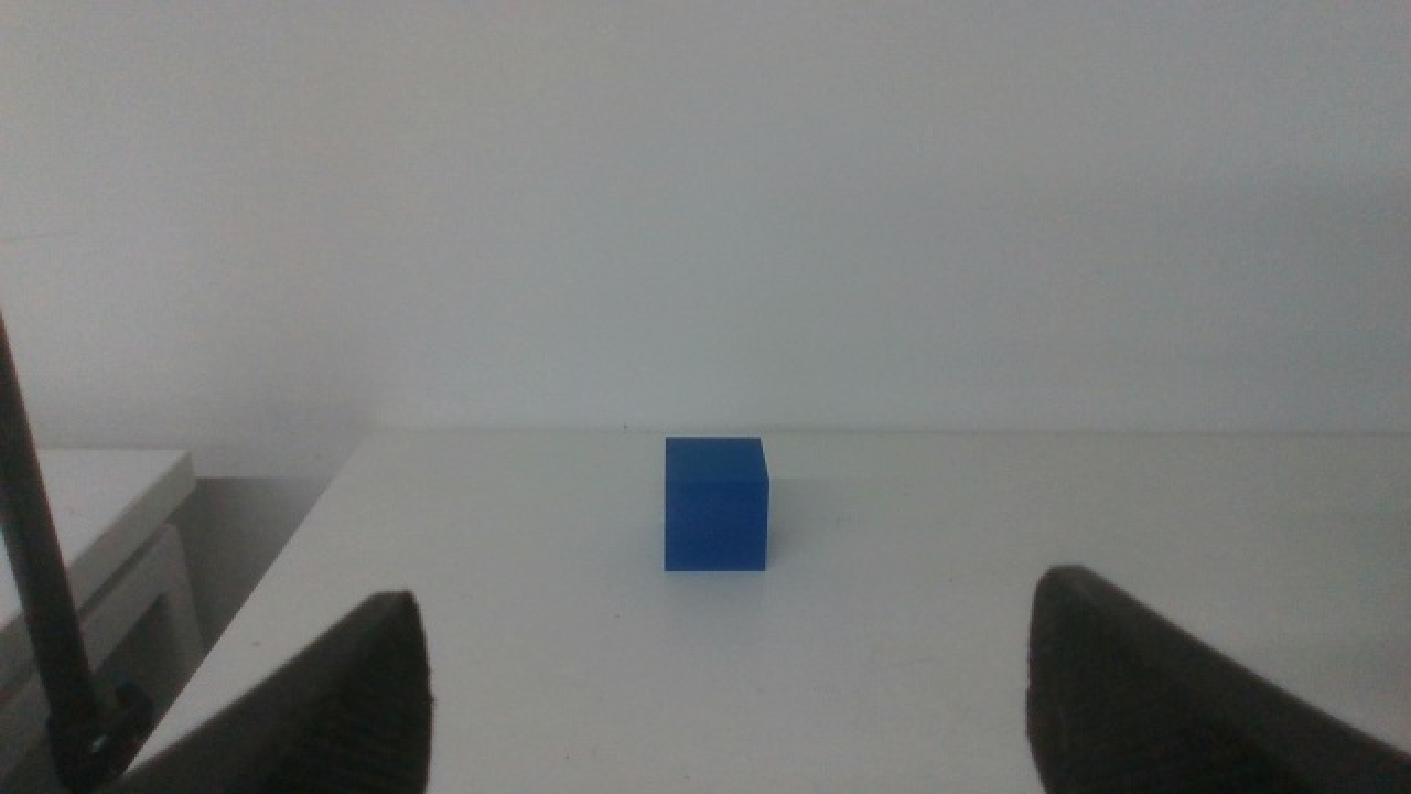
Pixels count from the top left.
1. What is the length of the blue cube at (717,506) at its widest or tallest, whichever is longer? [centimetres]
~7.0 centimetres
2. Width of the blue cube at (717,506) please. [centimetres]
~5.0 centimetres
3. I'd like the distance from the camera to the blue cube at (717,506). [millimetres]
~478 millimetres
